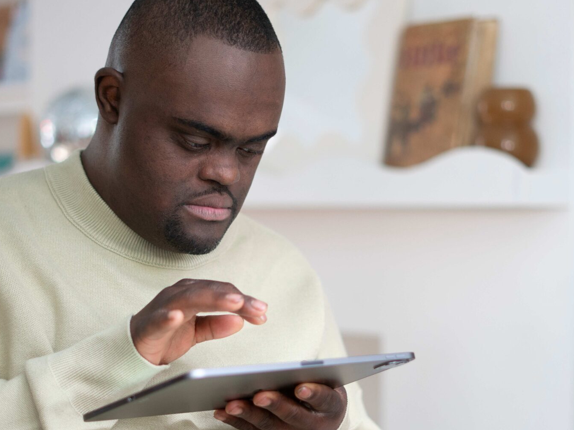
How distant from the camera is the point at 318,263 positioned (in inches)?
78.8

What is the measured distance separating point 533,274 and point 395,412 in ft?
1.29

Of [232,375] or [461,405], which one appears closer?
[232,375]

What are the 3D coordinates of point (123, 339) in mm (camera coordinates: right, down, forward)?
(-148, 114, 932)

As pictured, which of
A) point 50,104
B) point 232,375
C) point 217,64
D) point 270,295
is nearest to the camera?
point 232,375

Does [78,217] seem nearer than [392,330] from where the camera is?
Yes

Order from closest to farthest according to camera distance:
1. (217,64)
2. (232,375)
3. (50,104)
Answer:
(232,375) < (217,64) < (50,104)

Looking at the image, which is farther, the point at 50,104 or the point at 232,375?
the point at 50,104

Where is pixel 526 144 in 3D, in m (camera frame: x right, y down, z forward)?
(0.40, -0.12, 1.69)

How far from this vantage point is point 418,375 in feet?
6.14

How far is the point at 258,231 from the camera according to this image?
1.32 meters

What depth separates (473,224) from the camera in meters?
1.79

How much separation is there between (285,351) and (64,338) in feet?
0.88

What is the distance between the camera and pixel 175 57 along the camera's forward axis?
106 centimetres

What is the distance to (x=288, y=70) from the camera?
2029 millimetres

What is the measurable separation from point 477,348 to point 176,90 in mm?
935

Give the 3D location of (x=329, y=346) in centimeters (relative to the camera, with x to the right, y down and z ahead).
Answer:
(5, 17, 130)

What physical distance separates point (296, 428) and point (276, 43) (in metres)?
0.41

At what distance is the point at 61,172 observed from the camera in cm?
121

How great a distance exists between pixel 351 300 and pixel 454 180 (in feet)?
1.19

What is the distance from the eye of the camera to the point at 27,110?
2671 millimetres

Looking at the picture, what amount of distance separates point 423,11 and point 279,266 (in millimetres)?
790

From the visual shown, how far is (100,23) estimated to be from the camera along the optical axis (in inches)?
94.3
